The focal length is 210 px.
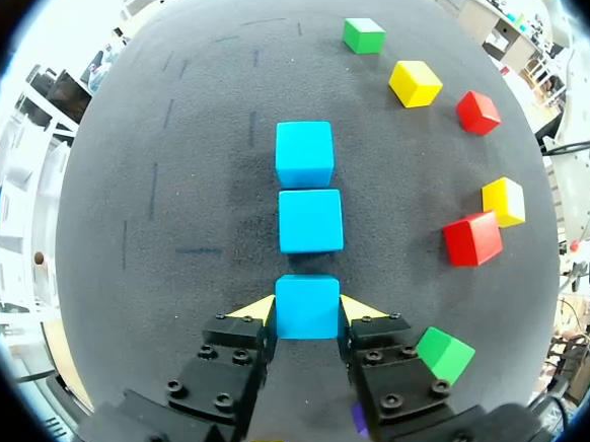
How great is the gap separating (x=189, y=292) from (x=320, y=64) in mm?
215

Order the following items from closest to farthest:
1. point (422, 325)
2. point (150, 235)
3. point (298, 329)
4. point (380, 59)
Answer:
point (298, 329) → point (422, 325) → point (150, 235) → point (380, 59)

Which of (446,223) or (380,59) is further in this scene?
(380,59)

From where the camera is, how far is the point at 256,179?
138 mm

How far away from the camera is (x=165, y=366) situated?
0.117 meters

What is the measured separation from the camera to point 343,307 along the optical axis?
9.0 cm

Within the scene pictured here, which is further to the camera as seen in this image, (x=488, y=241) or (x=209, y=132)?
(x=209, y=132)

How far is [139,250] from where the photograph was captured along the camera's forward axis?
134 mm

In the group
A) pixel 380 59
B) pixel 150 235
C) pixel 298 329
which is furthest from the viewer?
pixel 380 59

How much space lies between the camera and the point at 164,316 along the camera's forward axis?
0.125 m

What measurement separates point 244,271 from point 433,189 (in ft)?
0.469

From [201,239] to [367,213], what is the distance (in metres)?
0.110

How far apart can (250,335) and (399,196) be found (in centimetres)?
12.2

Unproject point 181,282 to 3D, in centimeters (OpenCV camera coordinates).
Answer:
(-7.8, 4.2, 12.9)

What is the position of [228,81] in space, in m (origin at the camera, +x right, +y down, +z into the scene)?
(-0.062, -0.125, 0.156)

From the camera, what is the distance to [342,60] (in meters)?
0.156

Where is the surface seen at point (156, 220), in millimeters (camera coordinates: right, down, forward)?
(-105, 0, 137)

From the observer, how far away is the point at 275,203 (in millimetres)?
135

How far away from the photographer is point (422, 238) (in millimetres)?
126

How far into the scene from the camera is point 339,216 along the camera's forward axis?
10.1cm

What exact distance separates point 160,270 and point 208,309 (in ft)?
0.153

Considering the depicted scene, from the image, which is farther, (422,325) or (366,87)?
(366,87)
